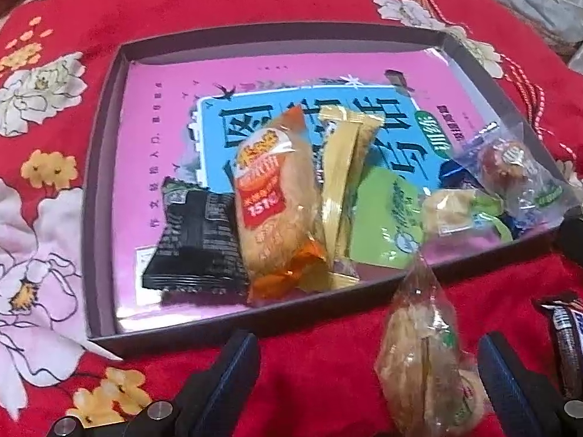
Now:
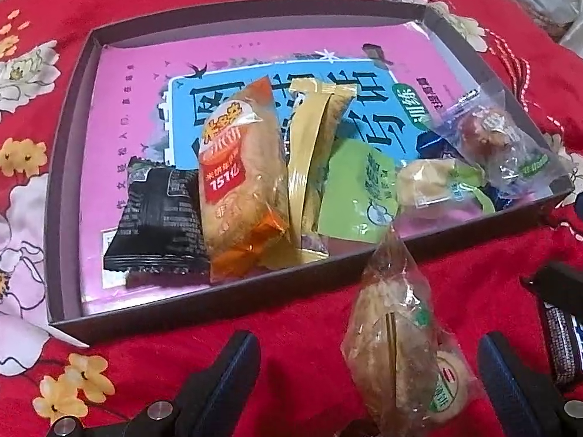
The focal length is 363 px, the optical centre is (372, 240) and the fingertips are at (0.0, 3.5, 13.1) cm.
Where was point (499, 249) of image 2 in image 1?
[516, 274]
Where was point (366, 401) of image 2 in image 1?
[394, 415]
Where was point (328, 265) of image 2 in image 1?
[360, 289]
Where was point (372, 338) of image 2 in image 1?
[405, 359]
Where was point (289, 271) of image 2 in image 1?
[324, 295]
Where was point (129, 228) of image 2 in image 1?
[168, 249]
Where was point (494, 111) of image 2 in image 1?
[513, 144]
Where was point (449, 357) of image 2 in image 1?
[468, 375]
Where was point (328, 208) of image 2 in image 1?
[358, 234]
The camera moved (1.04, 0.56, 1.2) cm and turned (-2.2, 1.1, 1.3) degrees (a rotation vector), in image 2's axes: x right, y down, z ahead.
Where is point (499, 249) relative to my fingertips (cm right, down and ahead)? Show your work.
Same point in image 1: (516, 274)
Lens distortion: small
With the camera's turn undone = (516, 274) rotated by (2.2, -1.1, -1.3) degrees = (508, 257)
Disparity in x = 508 - 499 = 9 px, too small to triangulate
Depth ~ 20.2 cm
Right of the camera ~ 7.4 cm
Down from the camera ~ 0.5 cm
Offset = (right, down, depth) - fingertips = (7.4, 0.5, 20.2) - (0.0, 3.5, 13.1) = (7.4, -3.0, 7.1) cm
Would closing now pinch that exact spot? no
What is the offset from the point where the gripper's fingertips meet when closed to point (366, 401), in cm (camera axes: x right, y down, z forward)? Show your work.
Same point in image 1: (394, 415)
Lens distortion: too large to triangulate
Depth ~ 12.8 cm
Right of the camera ~ -0.2 cm
Down from the camera ~ 6.1 cm
Offset = (right, down, depth) - fingertips = (-0.2, 6.1, 12.8) - (0.0, 3.5, 13.1) = (-0.2, 2.6, -0.3) cm
Would closing now pinch that exact spot? no
